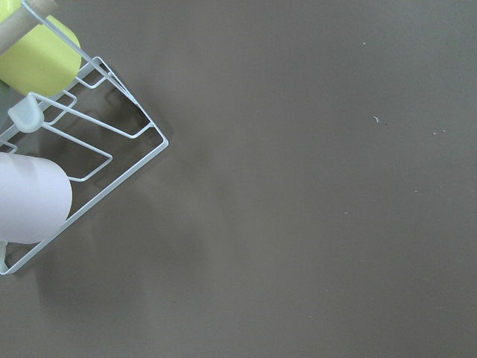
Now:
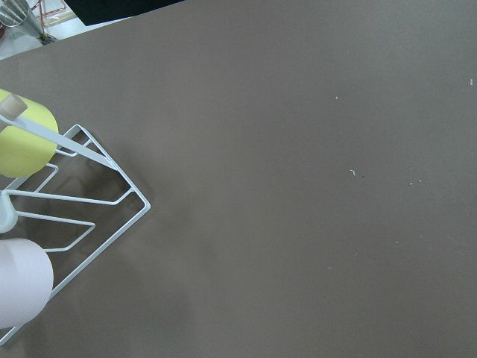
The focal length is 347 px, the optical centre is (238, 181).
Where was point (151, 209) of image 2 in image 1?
[169, 146]
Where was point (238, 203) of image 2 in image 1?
[257, 145]
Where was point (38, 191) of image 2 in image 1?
[55, 123]
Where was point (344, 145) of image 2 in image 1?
[369, 92]
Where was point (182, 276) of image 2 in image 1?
[198, 213]
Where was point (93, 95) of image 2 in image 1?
[114, 29]
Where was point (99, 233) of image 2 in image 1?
[115, 167]
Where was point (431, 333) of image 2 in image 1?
[444, 281]
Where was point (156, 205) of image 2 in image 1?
[174, 142]
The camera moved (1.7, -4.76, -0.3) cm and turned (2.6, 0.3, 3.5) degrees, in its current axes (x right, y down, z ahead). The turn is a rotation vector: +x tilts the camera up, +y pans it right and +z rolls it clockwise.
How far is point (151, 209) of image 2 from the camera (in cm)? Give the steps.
Same point in image 1: (169, 146)
Lens distortion: small
Corrected for the turn = (169, 146) rotated by (-2.6, -0.3, -3.5) degrees = (166, 166)
Disparity in y = 166 − 209 = -43 px
Pixels from centre = 166 − 181 = -15 px
Depth = (focal length × move down − pixels from centre × move ahead) / disparity = (347 × (-4.76) − (-15) × (-0.3)) / (-43) = (-1651.72 − 4.5) / (-43) = -1656.22 / (-43) = 38.5 cm
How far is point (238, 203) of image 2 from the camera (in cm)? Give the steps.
Same point in image 1: (257, 145)
Lens distortion: small
Corrected for the turn = (257, 145) rotated by (-2.6, -0.3, -3.5) degrees = (253, 160)
Disparity in y = 160 − 203 = -43 px
Pixels from centre = 160 − 181 = -21 px
Depth = (focal length × move down − pixels from centre × move ahead) / disparity = (347 × (-4.76) − (-21) × (-0.3)) / (-43) = (-1651.72 − 6.3) / (-43) = -1658.02 / (-43) = 38.6 cm
